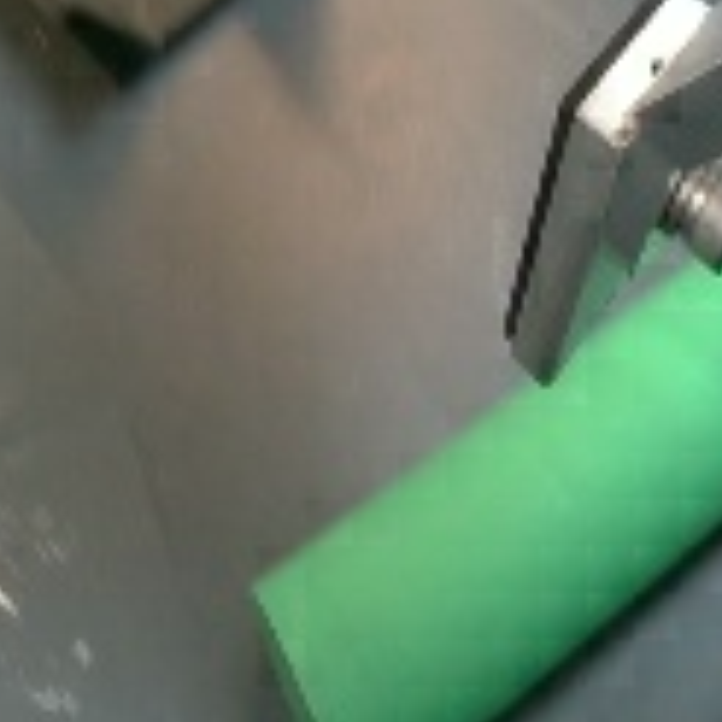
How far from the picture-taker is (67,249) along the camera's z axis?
0.251 metres

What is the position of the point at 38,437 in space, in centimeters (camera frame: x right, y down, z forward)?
(-8.2, 1.5, 22.9)

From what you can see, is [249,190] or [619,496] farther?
[249,190]

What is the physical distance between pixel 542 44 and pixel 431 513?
142 mm

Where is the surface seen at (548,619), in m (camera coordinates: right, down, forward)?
(0.038, 0.039, 0.192)

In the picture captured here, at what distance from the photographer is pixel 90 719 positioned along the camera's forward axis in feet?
0.668

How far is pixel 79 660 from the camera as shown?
0.683 ft

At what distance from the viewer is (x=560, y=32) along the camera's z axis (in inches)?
11.46

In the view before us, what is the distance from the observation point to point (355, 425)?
0.235m

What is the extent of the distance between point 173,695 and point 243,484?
0.135ft

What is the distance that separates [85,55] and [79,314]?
74mm

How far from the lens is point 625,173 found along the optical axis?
109 millimetres

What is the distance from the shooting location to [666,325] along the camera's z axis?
8.49 inches

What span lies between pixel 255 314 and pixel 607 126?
150 mm

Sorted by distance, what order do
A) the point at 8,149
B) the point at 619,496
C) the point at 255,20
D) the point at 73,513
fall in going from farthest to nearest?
1. the point at 255,20
2. the point at 8,149
3. the point at 73,513
4. the point at 619,496

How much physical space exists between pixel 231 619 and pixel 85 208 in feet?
0.334

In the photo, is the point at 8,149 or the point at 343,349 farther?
the point at 8,149

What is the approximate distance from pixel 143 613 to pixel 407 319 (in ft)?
0.290

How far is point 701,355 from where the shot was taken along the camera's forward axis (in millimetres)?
211

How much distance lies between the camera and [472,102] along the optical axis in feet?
0.911

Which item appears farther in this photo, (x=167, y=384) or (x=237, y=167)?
(x=237, y=167)

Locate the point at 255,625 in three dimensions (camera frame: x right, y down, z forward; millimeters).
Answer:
(-25, 45, 213)

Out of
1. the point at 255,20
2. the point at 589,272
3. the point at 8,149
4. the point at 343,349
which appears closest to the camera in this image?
the point at 589,272
